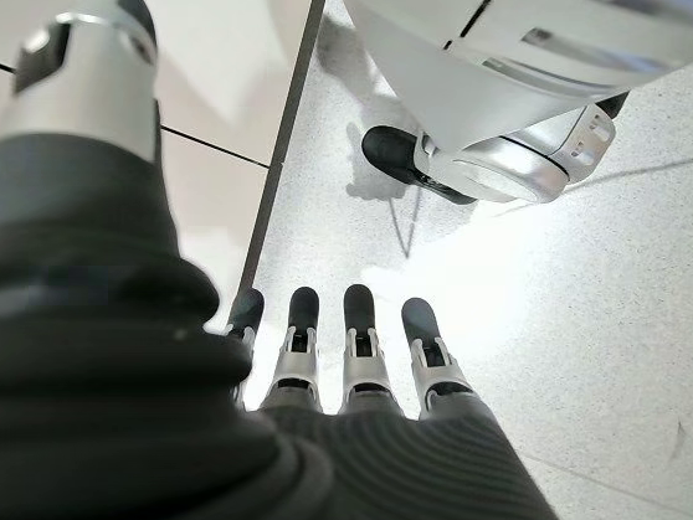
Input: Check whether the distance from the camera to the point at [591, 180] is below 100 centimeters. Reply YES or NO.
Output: YES
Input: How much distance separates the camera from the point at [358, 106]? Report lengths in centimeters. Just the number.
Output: 58.1
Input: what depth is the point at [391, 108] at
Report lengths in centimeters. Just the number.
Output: 58.2
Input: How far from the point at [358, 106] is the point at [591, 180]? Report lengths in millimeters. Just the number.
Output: 345
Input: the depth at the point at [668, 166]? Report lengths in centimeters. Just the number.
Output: 55.8
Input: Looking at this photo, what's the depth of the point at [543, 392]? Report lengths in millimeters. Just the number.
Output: 608
